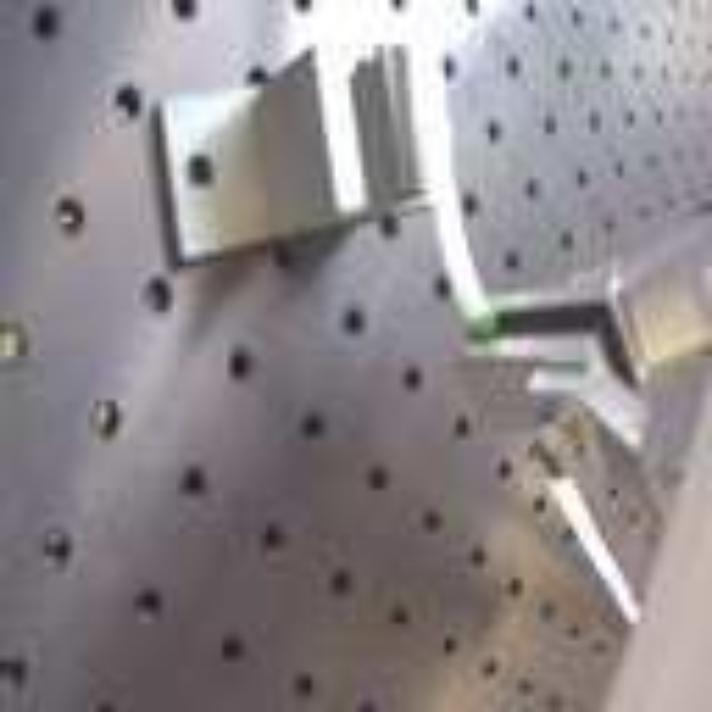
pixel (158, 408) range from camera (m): 0.129
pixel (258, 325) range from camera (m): 0.144
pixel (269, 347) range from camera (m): 0.146
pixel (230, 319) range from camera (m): 0.140
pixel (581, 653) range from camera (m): 0.234
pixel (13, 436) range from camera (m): 0.110
